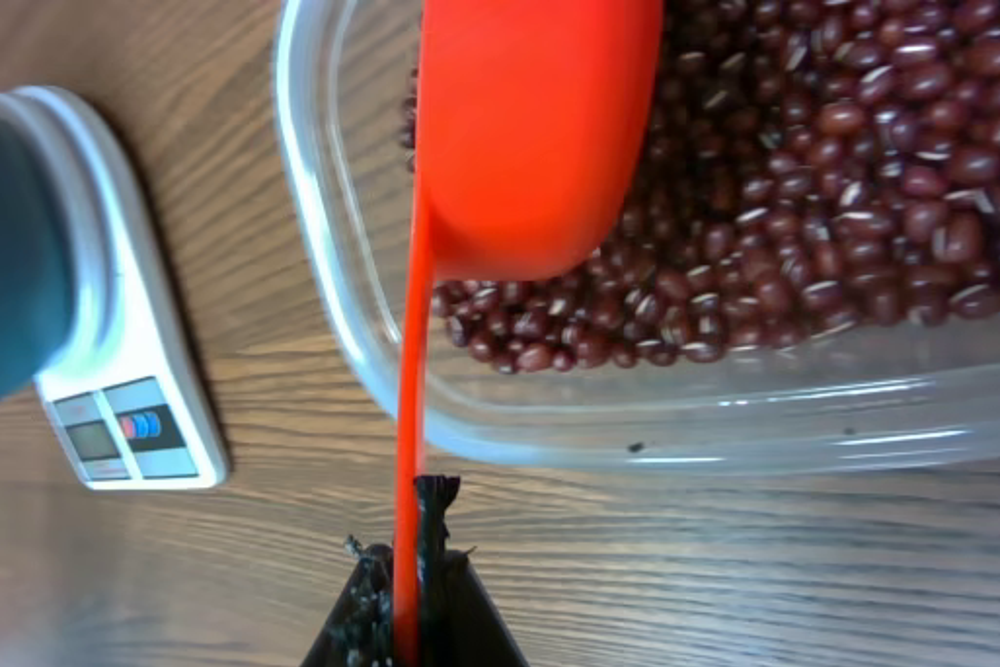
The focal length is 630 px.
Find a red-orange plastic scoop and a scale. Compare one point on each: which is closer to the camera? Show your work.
Red-orange plastic scoop: at (538, 67), depth ≈ 9.1 cm
Scale: at (127, 408), depth ≈ 33.2 cm
Comparison: 9.1 < 33.2
Closer: red-orange plastic scoop
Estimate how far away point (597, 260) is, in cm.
14.1
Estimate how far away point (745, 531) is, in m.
0.174
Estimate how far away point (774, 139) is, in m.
0.128
